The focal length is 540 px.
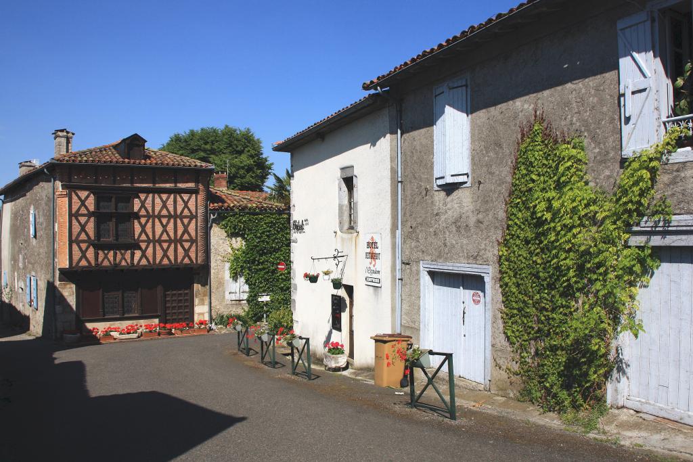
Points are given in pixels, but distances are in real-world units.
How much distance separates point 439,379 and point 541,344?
2518mm

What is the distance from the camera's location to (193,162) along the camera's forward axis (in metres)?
20.7

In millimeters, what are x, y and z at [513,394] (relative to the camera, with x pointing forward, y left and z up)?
(7773, -2403, -2349)

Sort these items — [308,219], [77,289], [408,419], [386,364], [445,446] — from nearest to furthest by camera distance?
[445,446]
[408,419]
[386,364]
[308,219]
[77,289]

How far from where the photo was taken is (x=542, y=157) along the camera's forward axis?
7.31 meters

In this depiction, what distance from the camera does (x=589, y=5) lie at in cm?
671

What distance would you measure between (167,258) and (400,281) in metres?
12.4

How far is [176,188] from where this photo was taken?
802 inches

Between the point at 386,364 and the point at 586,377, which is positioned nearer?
the point at 586,377

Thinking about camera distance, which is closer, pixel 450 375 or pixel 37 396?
pixel 450 375

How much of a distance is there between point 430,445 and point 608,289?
8.97ft

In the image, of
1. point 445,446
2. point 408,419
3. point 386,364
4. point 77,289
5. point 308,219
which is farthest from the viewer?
point 77,289

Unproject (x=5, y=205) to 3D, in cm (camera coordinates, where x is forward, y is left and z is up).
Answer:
(2880, 1822, 137)

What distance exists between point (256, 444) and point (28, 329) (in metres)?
21.7

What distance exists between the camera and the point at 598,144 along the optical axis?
21.6 ft

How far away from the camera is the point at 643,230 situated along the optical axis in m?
6.07

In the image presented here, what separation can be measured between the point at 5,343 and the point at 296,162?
1343 cm

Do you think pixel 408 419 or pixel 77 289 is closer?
pixel 408 419

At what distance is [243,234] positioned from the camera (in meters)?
21.6

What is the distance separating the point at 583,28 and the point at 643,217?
2.55 m

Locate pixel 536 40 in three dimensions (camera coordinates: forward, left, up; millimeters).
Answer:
(7500, -2638, 2652)

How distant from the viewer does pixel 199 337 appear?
19.7m

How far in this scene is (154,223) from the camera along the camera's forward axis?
2003cm
